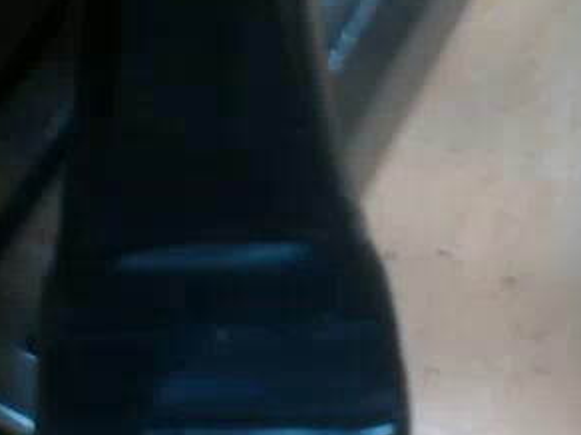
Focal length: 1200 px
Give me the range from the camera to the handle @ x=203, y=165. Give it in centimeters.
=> 9.3 centimeters
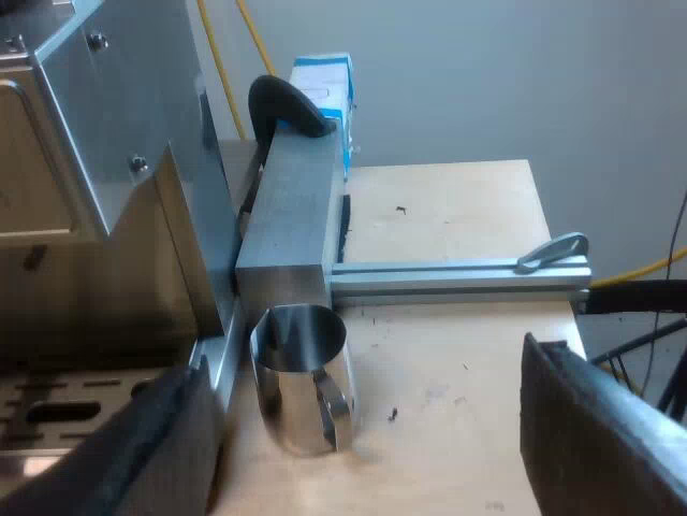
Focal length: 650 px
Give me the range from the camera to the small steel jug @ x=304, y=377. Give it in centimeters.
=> 44.7 centimeters
